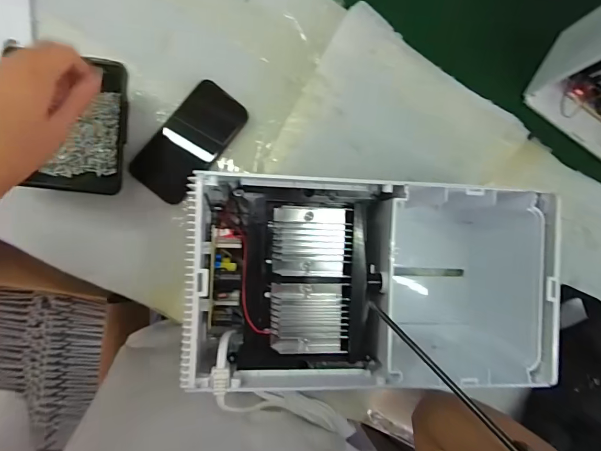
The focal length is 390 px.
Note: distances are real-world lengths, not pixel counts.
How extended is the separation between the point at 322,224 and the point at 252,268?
0.083m

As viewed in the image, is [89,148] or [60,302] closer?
[89,148]

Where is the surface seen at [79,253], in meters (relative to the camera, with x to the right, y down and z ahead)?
(-0.264, 0.034, 0.483)

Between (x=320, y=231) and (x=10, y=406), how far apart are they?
0.944 ft

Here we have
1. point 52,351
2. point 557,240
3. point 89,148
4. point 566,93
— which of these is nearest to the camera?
point 557,240

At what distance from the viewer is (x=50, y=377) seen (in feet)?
3.288

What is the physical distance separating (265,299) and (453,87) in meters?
0.370

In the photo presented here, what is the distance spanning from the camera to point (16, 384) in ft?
3.216

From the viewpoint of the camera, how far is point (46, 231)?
1.531ft

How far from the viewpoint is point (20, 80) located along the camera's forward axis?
0.323m

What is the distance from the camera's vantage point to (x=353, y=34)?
493 mm

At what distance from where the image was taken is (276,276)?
39.4 cm

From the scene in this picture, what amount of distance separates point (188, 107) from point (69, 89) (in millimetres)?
155

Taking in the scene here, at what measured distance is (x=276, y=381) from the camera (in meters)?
0.384

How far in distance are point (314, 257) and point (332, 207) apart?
5.3 cm

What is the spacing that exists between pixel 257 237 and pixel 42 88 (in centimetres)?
21.7

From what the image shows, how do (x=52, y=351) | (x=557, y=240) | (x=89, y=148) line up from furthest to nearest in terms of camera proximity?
(x=52, y=351) → (x=89, y=148) → (x=557, y=240)

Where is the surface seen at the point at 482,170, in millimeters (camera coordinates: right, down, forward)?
(248, -75, 526)

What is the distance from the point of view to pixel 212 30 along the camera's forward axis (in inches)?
20.25

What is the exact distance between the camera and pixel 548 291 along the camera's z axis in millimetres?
379

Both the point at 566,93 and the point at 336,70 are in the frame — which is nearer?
the point at 336,70

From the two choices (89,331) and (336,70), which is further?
(89,331)

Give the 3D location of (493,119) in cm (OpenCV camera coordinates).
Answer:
(25.7, -14.2, 51.3)
